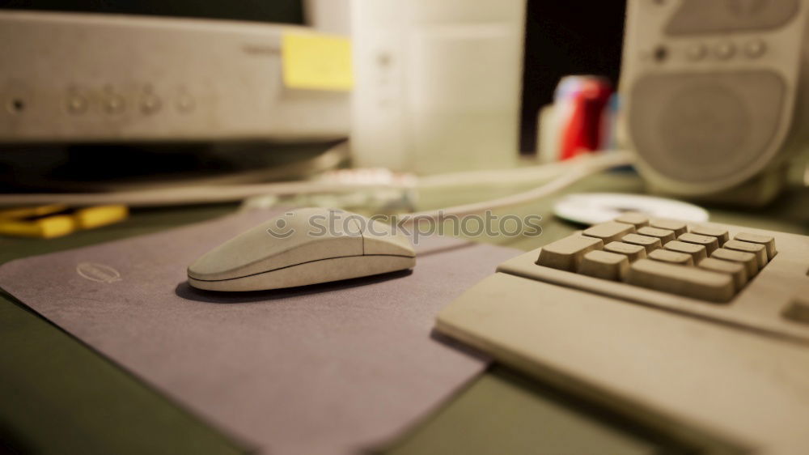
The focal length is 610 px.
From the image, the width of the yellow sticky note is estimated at 2.4 inches.
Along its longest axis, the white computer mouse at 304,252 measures 4.2 inches.
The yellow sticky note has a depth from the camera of 20.3 inches.
